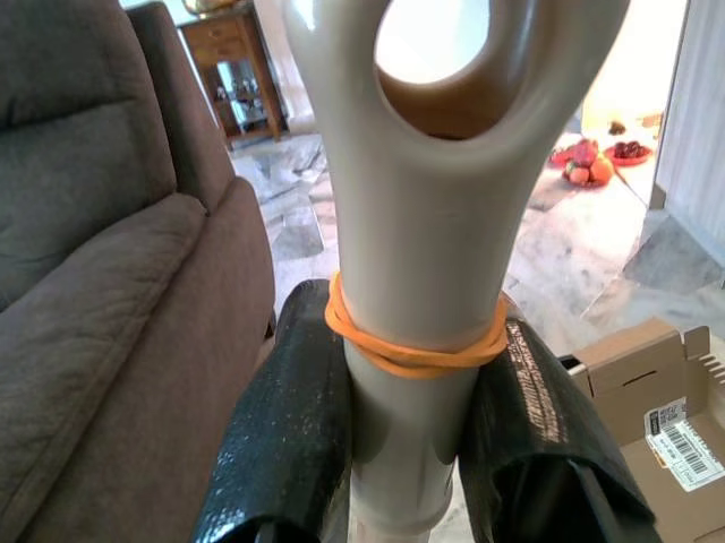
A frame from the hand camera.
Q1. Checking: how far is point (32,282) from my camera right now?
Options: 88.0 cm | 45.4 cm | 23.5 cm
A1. 88.0 cm

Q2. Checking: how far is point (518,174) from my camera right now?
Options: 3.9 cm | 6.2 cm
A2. 6.2 cm

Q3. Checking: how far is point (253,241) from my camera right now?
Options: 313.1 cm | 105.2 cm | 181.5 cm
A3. 105.2 cm

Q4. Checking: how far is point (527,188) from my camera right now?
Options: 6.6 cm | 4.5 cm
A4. 6.6 cm

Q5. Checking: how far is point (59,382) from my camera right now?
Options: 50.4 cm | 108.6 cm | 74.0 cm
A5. 50.4 cm

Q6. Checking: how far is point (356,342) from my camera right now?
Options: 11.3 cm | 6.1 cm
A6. 6.1 cm

